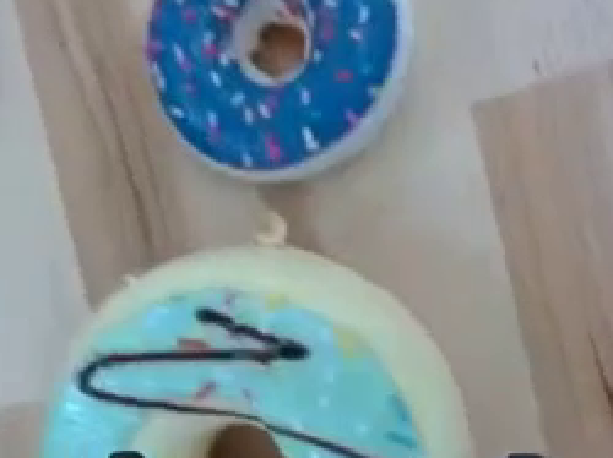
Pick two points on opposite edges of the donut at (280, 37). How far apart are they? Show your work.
True size ≈ 4.6 cm
Edges: (148, 44), (408, 44)
Apparent size = 408 - 148 = 260 px
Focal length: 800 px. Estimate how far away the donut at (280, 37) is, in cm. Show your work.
Depth = focal length · true size / apparent size = 800 · 4.6 / 260 = 14.2 cm
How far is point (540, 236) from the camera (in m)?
0.146
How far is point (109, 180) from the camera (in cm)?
16.8
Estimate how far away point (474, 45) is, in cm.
14.5
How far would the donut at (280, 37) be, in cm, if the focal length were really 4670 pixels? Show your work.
Depth = focal length · true size / apparent size = 4670 · 4.6 / 260 = 82.6 cm
